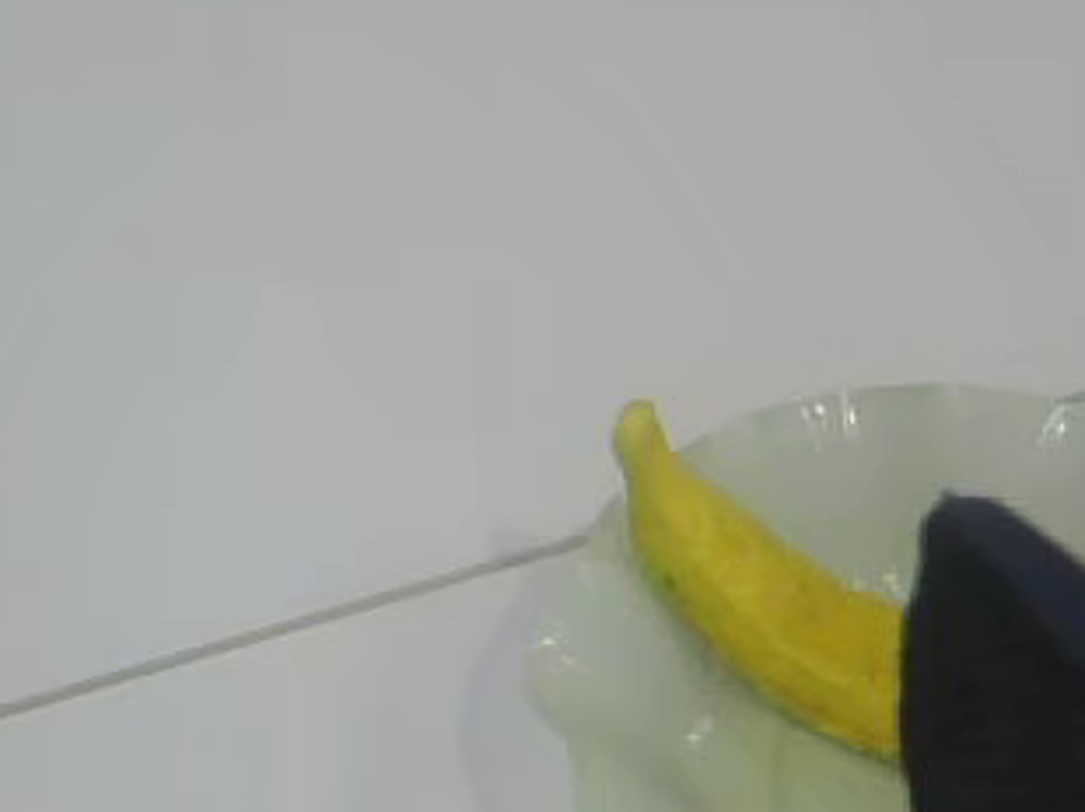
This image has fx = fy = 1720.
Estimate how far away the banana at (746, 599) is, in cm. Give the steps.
True span ≈ 3.7 cm
Edges: (711, 643), (788, 548)
Apparent span = √((788 - 711)² + (643 - 548)²) = 122 px
Depth = focal length · true span / apparent span = 1720 · 3.7 / 122 = 52.2 cm
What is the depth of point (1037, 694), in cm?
9.7
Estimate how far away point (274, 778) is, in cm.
55.8
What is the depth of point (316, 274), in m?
0.771
